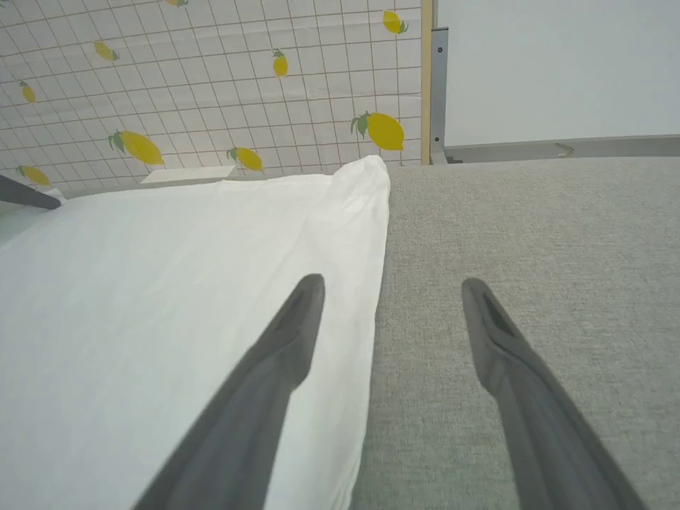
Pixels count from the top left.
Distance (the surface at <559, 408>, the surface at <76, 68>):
103.8 centimeters
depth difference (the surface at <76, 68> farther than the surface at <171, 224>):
50.2 centimeters
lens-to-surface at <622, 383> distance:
12.7 centimeters
